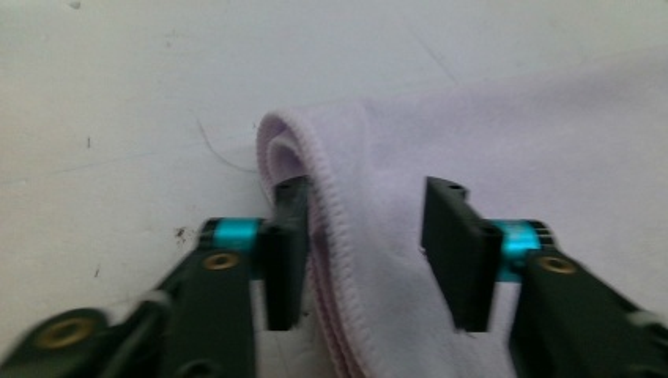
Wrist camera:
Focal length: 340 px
- greater camera distance (the spot at pixel (348,224), the towel at (511,134)): the towel at (511,134)
- greater camera distance (the spot at pixel (32,38), the spot at pixel (104,151)): the spot at pixel (32,38)
- greater camera distance (the spot at pixel (405,339), the spot at pixel (487,196)): the spot at pixel (487,196)
- greater camera distance (the spot at pixel (411,55), the spot at pixel (232,118)): the spot at pixel (411,55)
- direct distance the spot at pixel (104,151)–the towel at (511,134): 18.3cm
